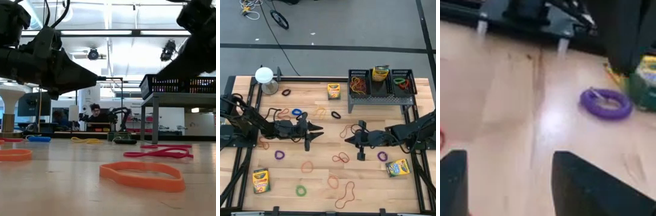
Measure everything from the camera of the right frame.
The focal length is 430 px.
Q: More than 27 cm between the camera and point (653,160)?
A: yes
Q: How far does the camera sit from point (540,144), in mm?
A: around 362 mm
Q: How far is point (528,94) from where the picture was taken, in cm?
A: around 43.5 cm
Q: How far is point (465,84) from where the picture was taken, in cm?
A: around 41.8 cm
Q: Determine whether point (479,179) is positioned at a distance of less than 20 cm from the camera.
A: no
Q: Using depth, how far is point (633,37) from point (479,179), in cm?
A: around 15.1 cm
